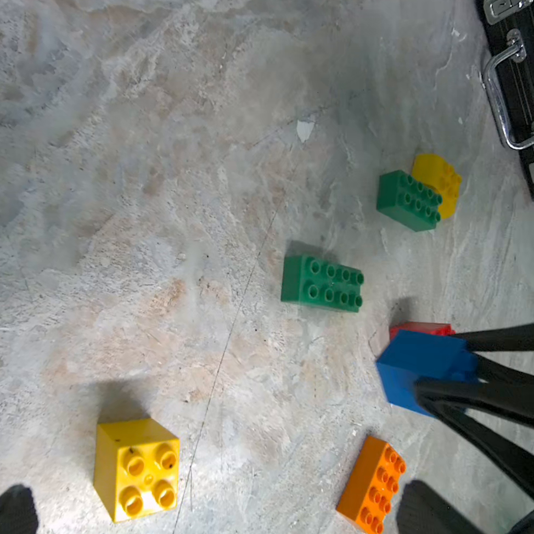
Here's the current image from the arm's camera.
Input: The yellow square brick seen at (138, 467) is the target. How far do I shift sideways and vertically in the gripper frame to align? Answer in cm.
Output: left: 3.6 / down: 5.9
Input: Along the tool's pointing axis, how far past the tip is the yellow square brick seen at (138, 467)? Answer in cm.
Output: 5.4
